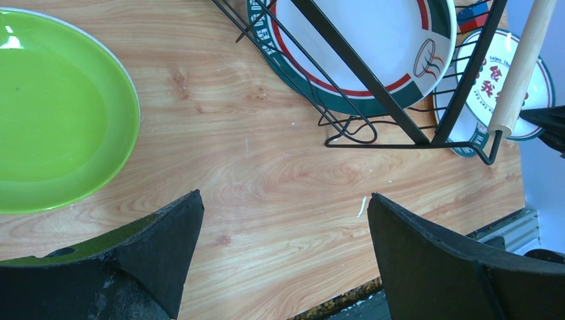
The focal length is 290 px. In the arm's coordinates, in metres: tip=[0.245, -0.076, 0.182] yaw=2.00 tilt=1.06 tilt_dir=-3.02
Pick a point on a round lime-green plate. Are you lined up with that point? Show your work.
Round lime-green plate: pixel (69, 103)
Going straight down, the gripper lands at: (203, 191)
Gap right in the image ≈ -0.118 m
Gap up in the image ≈ 0.072 m
Image right, in the arm's axes = (cos(yaw), sin(yaw)) = (cos(2.00), sin(2.00)) = (-0.416, 0.909)
Image up, in the arm's axes = (-sin(yaw), cos(yaw)) = (-0.909, -0.416)
Move = gap right × image right + gap up × image up = -0.118 × (-0.416, 0.909) + 0.072 × (-0.909, -0.416) = (-0.016, -0.137) m
Goal = tip + move = (0.245, -0.076) + (-0.016, -0.137) = (0.229, -0.213) m
Distance to move = √((-0.016)² + (-0.137)²) = 0.138 m
Lined up (within 0.02 m)? 0.138 ≥ 0.02, so no
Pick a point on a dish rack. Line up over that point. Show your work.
Dish rack: pixel (312, 13)
Going straight down, the gripper lands at: (203, 191)
Gap right in the image ≈ 0.032 m
Gap up in the image ≈ 0.124 m
Image right, in the arm's axes = (cos(yaw), sin(yaw)) = (cos(2.00), sin(2.00)) = (-0.416, 0.909)
Image up, in the arm's axes = (-sin(yaw), cos(yaw)) = (-0.909, -0.416)
Move = gap right × image right + gap up × image up = 0.032 × (-0.416, 0.909) + 0.124 × (-0.909, -0.416) = (-0.126, -0.022) m
Goal = tip + move = (0.245, -0.076) + (-0.126, -0.022) = (0.119, -0.098) m
Distance to move = √((-0.126)² + (-0.022)²) = 0.128 m
Lined up to begin with (within 0.02 m)? 0.128 ≥ 0.02, so no
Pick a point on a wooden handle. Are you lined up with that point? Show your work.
Wooden handle: pixel (514, 88)
Going straight down, the gripper lands at: (203, 191)
Gap right in the image ≈ 0.219 m
Gap up in the image ≈ 0.094 m
Image right, in the arm's axes = (cos(yaw), sin(yaw)) = (cos(2.00), sin(2.00)) = (-0.416, 0.909)
Image up, in the arm's axes = (-sin(yaw), cos(yaw)) = (-0.909, -0.416)
Move = gap right × image right + gap up × image up = 0.219 × (-0.416, 0.909) + 0.094 × (-0.909, -0.416) = (-0.177, 0.160) m
Goal = tip + move = (0.245, -0.076) + (-0.177, 0.160) = (0.068, 0.084) m
Distance to move = √((-0.177)² + 0.160²) = 0.239 m
Lined up (within 0.02 m)? 0.239 ≥ 0.02, so no
